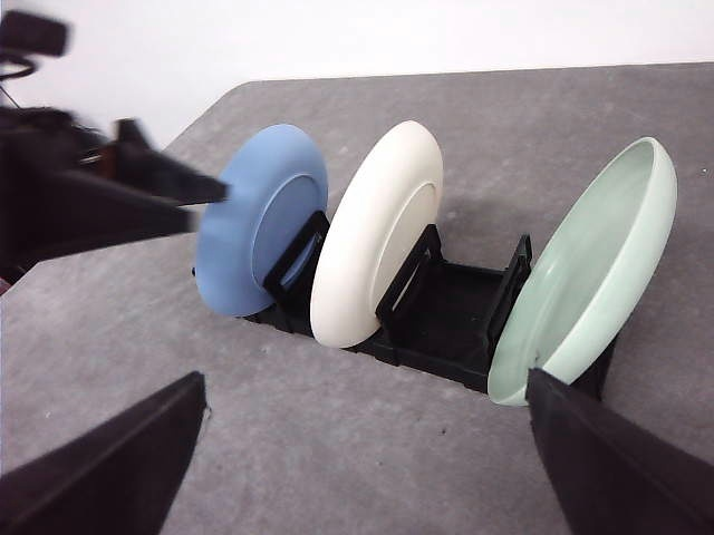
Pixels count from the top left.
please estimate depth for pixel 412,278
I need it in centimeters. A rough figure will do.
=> approximately 47 cm
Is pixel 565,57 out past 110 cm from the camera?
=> nope
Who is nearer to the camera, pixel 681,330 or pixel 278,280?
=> pixel 681,330
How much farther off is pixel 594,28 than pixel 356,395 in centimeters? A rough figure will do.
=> approximately 18 cm
